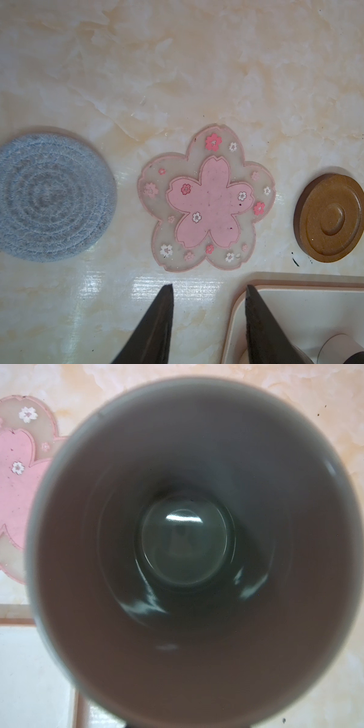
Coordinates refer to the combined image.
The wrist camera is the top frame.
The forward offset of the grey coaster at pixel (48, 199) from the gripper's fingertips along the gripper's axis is 0.09 metres.
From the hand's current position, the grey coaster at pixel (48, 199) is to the left.
